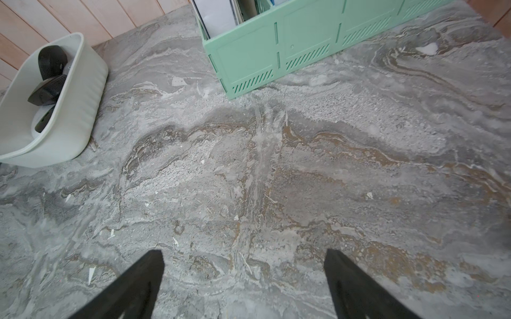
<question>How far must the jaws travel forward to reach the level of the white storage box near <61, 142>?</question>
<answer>Estimated 0.201 m.</answer>
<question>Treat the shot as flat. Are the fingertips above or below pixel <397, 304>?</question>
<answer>In the shot, the fingertips are above pixel <397, 304>.</answer>
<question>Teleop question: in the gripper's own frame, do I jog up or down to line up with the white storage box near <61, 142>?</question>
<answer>Move the gripper down.</answer>
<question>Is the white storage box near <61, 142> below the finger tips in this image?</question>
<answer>No.</answer>
